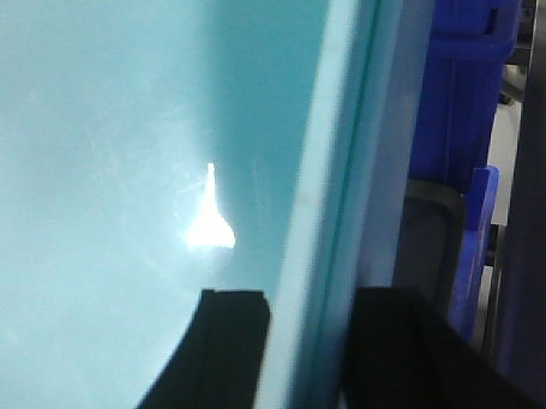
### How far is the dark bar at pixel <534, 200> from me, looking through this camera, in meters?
It's about 0.506 m away.

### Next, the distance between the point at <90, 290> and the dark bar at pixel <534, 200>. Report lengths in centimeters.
I'd say 41.3 cm.

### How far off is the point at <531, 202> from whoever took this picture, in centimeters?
It's about 50.5 cm away.

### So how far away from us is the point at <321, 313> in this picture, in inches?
Roughly 3.8 in.

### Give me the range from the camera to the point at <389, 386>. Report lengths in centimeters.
8.5 cm from the camera.

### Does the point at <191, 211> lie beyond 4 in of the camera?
yes

